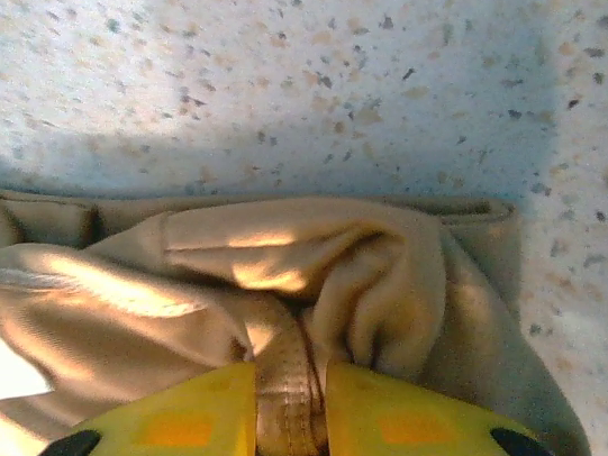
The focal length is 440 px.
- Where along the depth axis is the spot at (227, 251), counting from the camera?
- roughly 3.5 inches
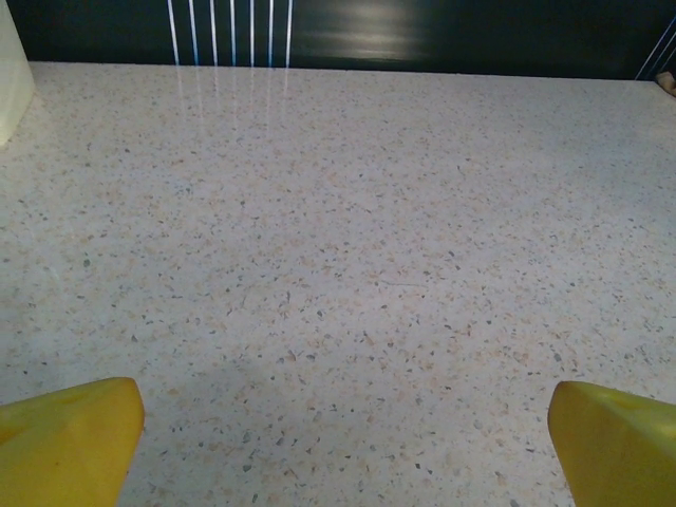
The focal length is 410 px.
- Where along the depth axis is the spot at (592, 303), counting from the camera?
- roughly 9.8 inches
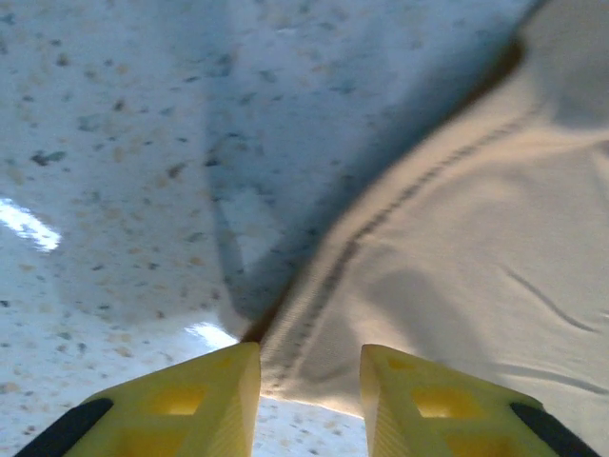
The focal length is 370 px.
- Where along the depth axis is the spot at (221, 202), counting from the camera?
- roughly 3.7 inches
